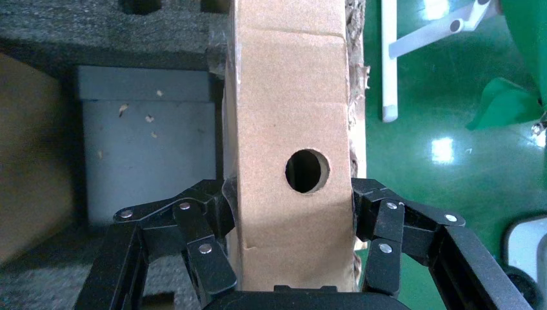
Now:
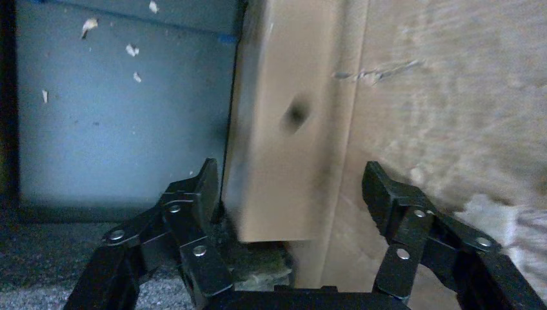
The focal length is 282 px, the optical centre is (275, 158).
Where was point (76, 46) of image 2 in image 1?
[116, 122]
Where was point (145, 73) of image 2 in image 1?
[158, 132]
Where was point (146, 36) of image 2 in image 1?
[157, 109]
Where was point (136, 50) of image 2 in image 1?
[152, 118]
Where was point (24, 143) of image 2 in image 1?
[90, 184]
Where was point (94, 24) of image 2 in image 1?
[125, 107]
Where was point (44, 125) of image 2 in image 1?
[100, 172]
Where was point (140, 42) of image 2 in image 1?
[153, 113]
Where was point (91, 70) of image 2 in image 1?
[126, 135]
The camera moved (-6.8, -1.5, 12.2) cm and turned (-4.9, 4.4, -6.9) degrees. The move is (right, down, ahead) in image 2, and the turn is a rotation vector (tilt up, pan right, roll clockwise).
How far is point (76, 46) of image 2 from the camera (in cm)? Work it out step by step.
Same point in image 1: (116, 122)
Lens distortion: small
Without the rotation = (116, 122) rotated by (4.9, -4.4, 6.9) degrees = (90, 73)
Disparity in y = 73 − 46 = 27 px
Pixels from centre = 73 − 158 = -85 px
Depth = (focal length × move down − pixels from centre × move ahead) / disparity = (282 × (-1.5) − (-85) × 12.2) / 27 = (-423 − (-1037)) / 27 = 614 / 27 = 22.7 cm
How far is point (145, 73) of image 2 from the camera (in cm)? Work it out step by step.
Same point in image 1: (158, 132)
Lens distortion: small
Without the rotation = (158, 132) rotated by (4.9, -4.4, 6.9) degrees = (136, 90)
Disparity in y = 90 − 73 = 17 px
Pixels from centre = 90 − 158 = -68 px
Depth = (focal length × move down − pixels from centre × move ahead) / disparity = (282 × (-1.5) − (-68) × 12.2) / 17 = (-423 − (-829.6)) / 17 = 406.6 / 17 = 23.9 cm
